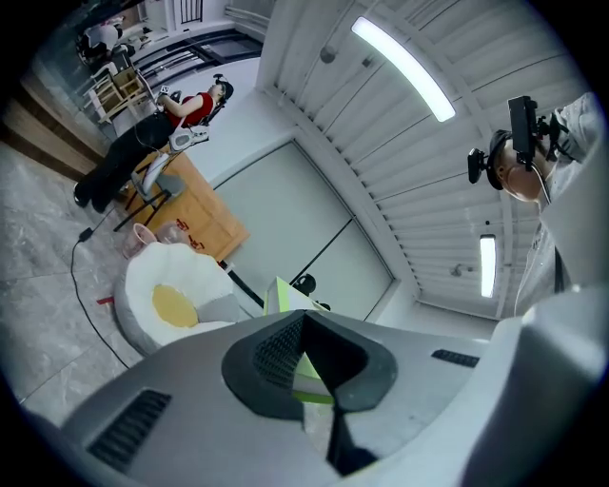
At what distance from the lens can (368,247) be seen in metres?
2.610

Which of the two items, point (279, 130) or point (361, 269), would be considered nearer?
point (279, 130)

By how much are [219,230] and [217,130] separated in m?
1.468

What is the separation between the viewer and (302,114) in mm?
1922

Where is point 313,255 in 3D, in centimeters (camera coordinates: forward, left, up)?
(219.9, -15.2, -21.6)

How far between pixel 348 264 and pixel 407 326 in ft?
7.355

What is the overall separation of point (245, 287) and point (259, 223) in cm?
91.8

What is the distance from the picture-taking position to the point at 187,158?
1.356m

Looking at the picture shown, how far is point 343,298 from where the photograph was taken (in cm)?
235.2

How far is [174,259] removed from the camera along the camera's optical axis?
0.825 meters

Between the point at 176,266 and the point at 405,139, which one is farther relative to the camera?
the point at 405,139

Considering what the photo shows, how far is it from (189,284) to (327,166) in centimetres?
240.6

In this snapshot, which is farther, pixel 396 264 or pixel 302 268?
pixel 396 264

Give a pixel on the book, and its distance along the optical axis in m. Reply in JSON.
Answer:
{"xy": [285, 297], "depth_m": 0.183}

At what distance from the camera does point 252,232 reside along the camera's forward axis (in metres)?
1.902

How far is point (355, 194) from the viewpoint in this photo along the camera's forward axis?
87.75 inches

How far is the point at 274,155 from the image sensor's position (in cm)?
205.2

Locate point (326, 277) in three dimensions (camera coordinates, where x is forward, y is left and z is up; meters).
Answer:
(2.248, -0.373, -0.578)
